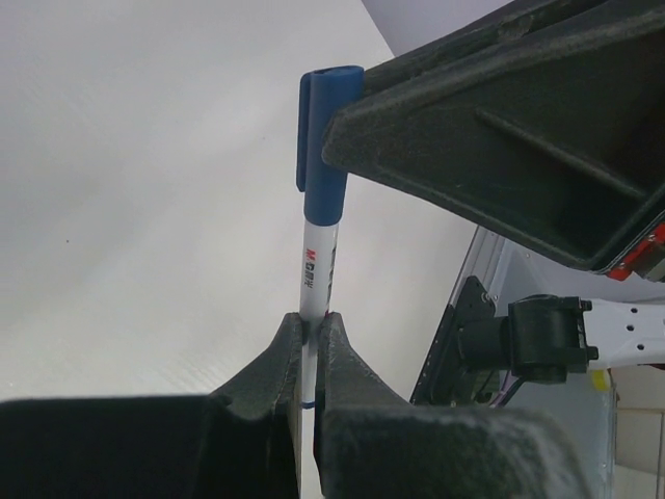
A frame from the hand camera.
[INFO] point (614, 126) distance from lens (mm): 92
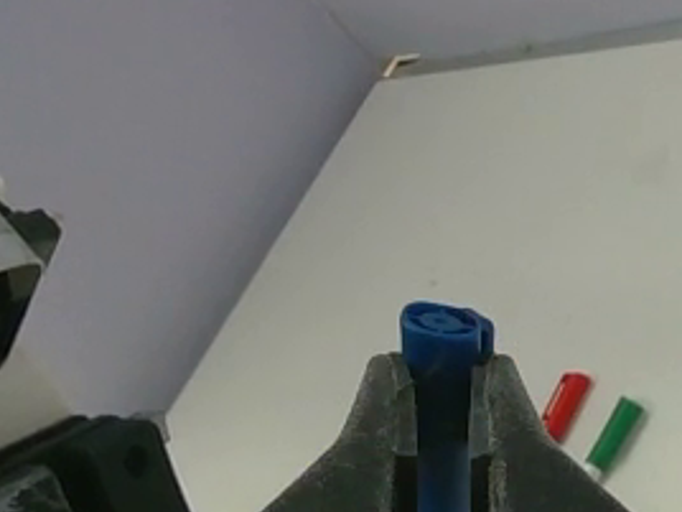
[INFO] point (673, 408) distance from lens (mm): 495
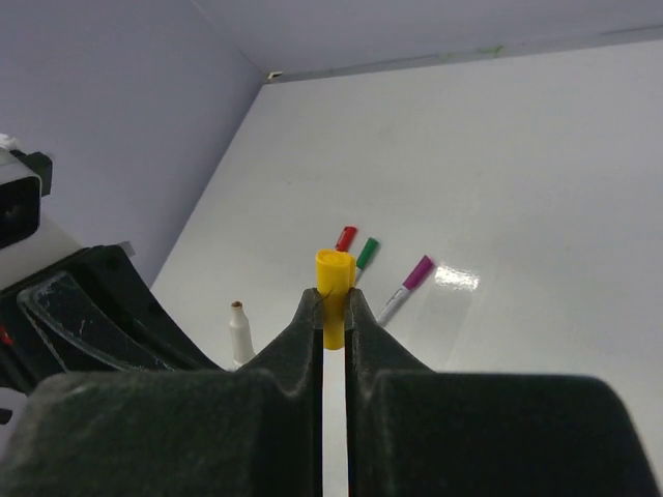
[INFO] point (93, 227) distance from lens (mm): 704
